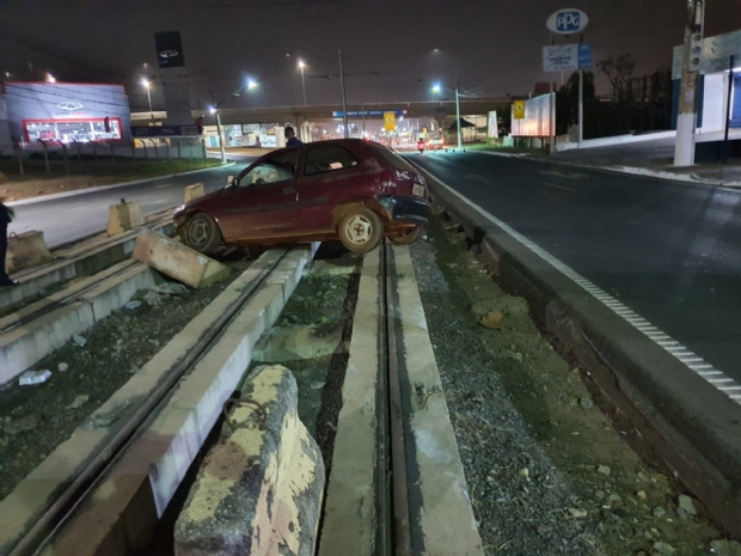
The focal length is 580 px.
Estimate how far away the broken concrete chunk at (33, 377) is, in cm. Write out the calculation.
Edge pixels: (18, 378), (50, 376)
Physical size ≈ 27.6 cm
Size in pixels = √((50 − 18)² + (378 − 376)²) = 32 px
Distance from the camera = focal length × physical size ÷ size in pixels = 580 × 27.6 ÷ 32 = 500.2 cm
